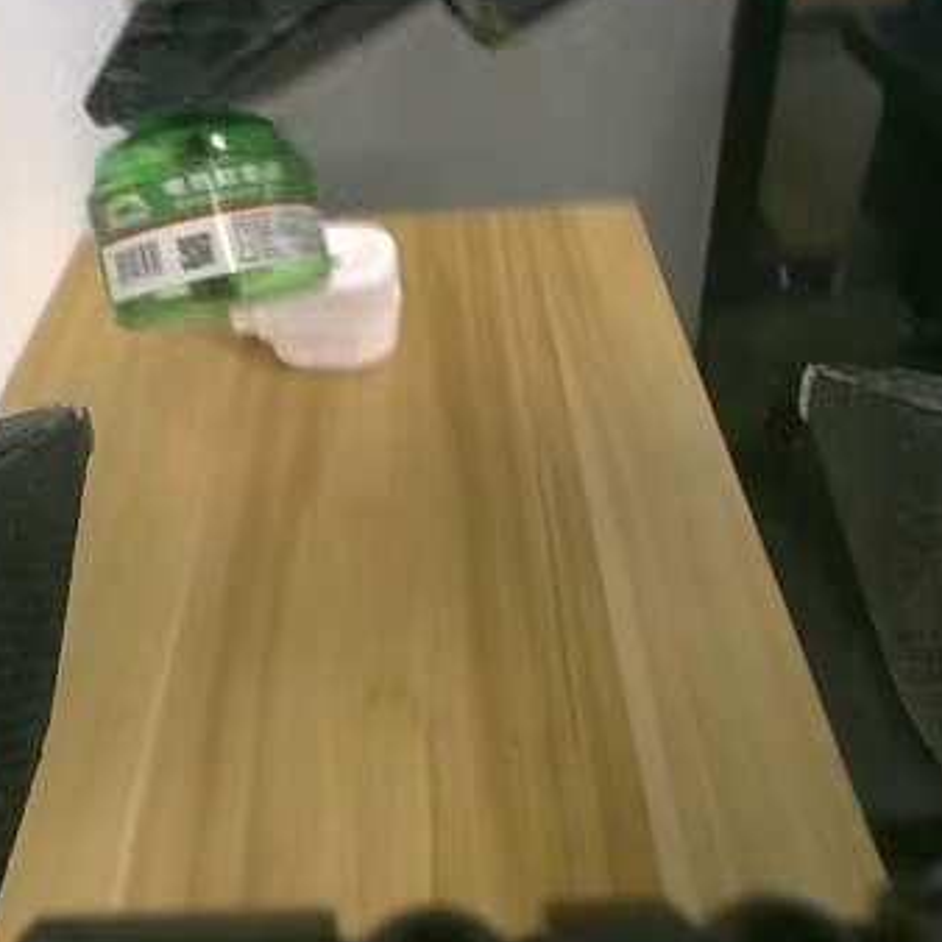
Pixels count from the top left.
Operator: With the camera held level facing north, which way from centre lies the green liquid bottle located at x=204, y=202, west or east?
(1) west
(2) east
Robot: 1
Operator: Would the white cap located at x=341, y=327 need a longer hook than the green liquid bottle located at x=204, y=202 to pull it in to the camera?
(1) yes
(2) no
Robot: 1
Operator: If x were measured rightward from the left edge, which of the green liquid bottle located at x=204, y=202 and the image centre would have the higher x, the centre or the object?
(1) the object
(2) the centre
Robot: 2
